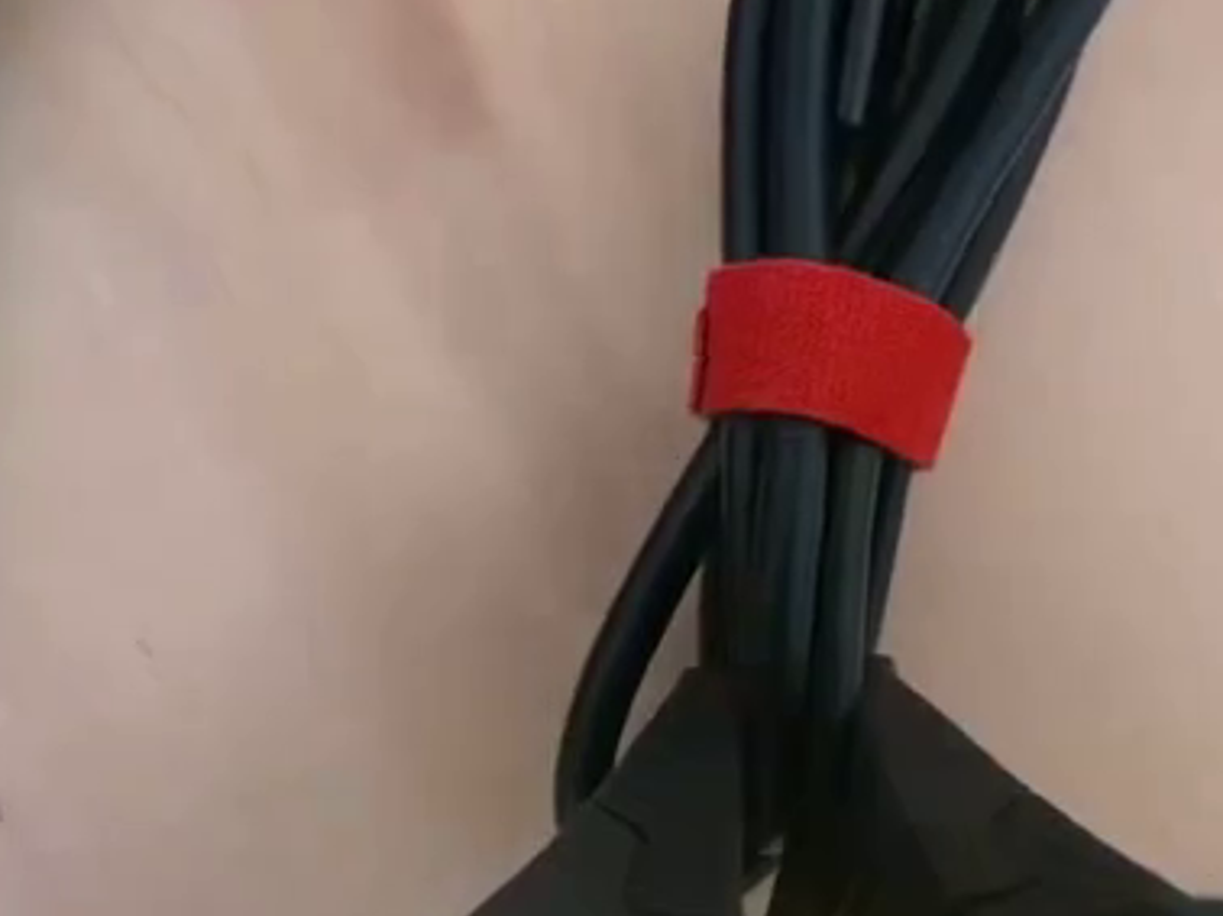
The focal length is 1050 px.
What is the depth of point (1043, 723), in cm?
12.4
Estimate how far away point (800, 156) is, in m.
0.093
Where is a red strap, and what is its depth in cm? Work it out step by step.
Location: (826, 347)
Edges: (698, 323), (956, 384)
Span in the image = √((956 - 698)² + (384 - 323)²) = 265 px
True span ≈ 2.3 cm
Depth = focal length · true span / span in the image = 1050 · 2.3 / 265 = 9.1 cm
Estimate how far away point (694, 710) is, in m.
0.091
